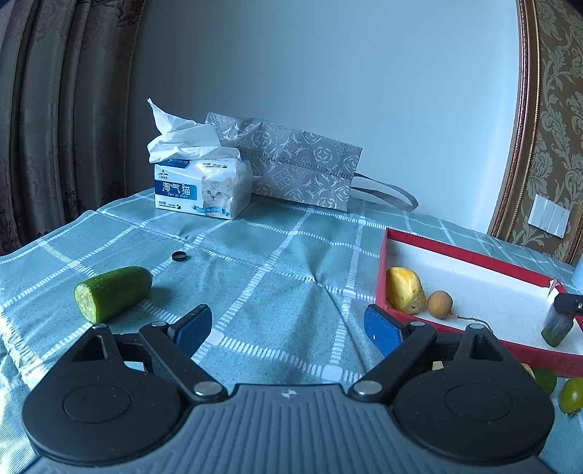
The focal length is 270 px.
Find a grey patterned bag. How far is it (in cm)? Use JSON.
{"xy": [296, 165], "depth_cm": 46.5}
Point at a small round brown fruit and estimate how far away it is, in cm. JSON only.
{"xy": [440, 303], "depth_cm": 22.2}
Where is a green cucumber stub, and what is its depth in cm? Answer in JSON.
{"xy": [102, 296], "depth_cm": 16.1}
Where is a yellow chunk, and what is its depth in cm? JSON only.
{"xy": [405, 295], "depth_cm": 22.6}
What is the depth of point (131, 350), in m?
0.079
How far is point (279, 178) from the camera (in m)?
0.461
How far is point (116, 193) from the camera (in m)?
0.854
